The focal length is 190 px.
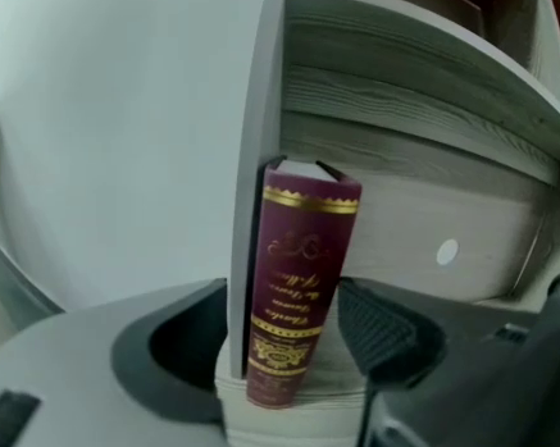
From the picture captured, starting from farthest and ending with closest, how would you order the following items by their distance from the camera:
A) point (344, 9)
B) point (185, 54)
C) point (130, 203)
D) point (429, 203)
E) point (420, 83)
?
1. point (130, 203)
2. point (429, 203)
3. point (185, 54)
4. point (420, 83)
5. point (344, 9)

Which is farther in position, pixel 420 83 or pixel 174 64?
pixel 174 64

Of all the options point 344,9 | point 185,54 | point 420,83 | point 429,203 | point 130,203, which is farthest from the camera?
point 130,203

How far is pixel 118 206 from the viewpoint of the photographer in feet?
0.862

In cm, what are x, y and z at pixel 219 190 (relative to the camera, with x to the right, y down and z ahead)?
(-7.9, -4.2, 24.4)

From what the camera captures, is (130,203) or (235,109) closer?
(235,109)

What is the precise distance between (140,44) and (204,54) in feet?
0.361

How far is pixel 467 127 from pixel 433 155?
2.41 inches

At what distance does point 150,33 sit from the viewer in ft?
0.523

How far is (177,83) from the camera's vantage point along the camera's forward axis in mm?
191

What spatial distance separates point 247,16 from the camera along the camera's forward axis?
154mm

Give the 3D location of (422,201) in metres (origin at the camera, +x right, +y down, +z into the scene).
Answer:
(0.195, -0.023, 0.228)

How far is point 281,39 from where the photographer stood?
0.277 ft

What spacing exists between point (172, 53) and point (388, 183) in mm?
332

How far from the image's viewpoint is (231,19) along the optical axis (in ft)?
0.511

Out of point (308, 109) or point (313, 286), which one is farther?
point (308, 109)

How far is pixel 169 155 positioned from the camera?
228 millimetres

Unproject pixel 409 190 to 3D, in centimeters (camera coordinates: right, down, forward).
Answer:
(17.0, -3.9, 22.2)

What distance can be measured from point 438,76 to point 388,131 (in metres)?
0.087

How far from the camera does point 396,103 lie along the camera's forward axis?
6.59 inches

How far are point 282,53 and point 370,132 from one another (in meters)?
0.143

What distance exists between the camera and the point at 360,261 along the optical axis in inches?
10.44

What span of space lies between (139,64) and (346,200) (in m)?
0.318
